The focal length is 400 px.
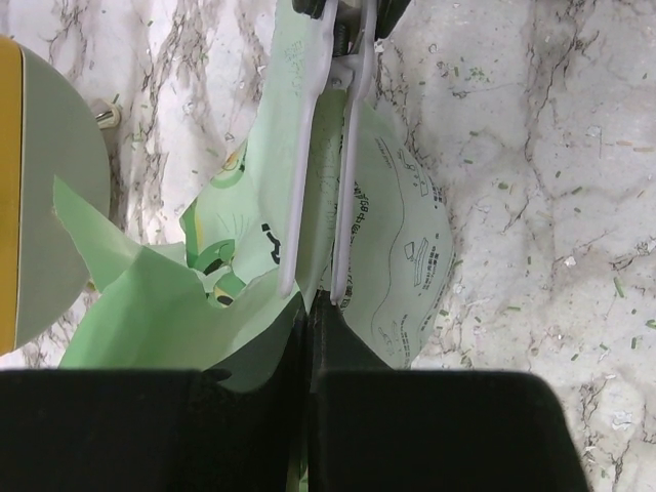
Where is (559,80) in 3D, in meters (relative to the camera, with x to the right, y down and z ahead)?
(0.142, -0.107, 0.248)

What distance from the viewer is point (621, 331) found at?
26.0 centimetres

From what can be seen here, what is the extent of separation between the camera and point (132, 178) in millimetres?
360

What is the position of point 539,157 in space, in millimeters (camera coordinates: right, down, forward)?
(135, -61, 258)

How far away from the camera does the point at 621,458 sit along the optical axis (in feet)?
0.896

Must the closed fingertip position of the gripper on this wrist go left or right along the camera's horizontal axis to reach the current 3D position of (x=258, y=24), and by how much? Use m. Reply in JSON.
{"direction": "left", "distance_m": 0.048}

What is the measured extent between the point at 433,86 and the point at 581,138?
0.100 metres

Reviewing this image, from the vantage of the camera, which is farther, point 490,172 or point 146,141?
point 146,141

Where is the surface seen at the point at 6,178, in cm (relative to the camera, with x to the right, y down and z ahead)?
(-21.4, -4.8, 26.2)

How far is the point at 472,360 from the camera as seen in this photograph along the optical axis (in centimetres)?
29.3

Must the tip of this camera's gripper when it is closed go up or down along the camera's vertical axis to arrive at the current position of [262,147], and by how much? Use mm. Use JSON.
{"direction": "up", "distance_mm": 61}

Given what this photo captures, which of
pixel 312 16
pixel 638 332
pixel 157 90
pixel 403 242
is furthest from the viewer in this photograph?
pixel 157 90

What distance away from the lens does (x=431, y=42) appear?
267 mm

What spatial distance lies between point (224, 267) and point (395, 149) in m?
0.111

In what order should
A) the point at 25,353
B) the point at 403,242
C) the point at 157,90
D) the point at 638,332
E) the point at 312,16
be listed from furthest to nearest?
the point at 25,353 > the point at 157,90 > the point at 638,332 > the point at 403,242 > the point at 312,16

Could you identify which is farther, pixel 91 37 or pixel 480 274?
pixel 91 37

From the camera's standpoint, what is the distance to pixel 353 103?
0.113 metres

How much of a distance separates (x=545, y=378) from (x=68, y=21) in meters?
0.490

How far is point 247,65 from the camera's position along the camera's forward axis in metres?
0.309

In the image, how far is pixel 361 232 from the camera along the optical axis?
16.4 cm

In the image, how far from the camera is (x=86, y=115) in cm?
30.6

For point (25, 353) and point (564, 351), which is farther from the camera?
point (25, 353)

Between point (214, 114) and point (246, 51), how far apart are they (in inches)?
2.14

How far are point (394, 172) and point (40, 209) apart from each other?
10.32 inches

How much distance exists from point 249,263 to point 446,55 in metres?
0.194

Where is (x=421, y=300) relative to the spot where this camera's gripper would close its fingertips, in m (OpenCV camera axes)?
(0.053, 0.007, 0.057)

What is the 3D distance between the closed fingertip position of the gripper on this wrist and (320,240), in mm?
31
